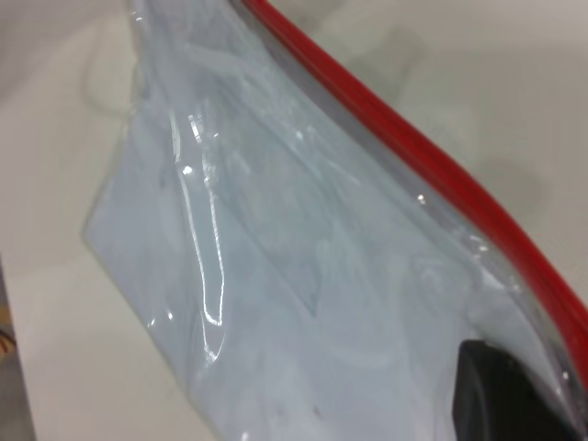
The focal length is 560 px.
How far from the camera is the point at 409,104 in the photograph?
0.979 feet

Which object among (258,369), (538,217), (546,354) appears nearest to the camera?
(546,354)

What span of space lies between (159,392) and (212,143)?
15.7 centimetres

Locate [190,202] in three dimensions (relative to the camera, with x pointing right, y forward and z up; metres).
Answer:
(-0.063, 0.356, 0.014)

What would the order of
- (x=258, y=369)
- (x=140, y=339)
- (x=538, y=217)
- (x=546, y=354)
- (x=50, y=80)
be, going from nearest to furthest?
1. (x=546, y=354)
2. (x=538, y=217)
3. (x=258, y=369)
4. (x=140, y=339)
5. (x=50, y=80)

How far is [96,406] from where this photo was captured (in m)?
0.35

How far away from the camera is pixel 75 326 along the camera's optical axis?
381 mm

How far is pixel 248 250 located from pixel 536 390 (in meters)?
0.22

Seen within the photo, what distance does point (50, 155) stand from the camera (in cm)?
44.4

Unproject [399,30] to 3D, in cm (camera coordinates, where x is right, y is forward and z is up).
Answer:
(6.1, 31.4, 10.9)

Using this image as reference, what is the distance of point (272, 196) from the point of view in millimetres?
327

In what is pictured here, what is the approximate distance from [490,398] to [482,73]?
22.3 cm

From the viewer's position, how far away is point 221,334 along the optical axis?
313mm

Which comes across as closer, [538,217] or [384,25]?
[538,217]

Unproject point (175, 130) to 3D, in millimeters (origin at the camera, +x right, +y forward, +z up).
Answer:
(-78, 381, 65)

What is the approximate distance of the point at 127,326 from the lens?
35.8 cm

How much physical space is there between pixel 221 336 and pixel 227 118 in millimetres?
140

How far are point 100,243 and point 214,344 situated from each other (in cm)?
12.9

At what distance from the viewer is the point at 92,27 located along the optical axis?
45.9cm

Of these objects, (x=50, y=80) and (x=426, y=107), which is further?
(x=50, y=80)

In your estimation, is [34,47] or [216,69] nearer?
[216,69]

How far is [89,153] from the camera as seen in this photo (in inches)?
16.59

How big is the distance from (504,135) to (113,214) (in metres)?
0.26
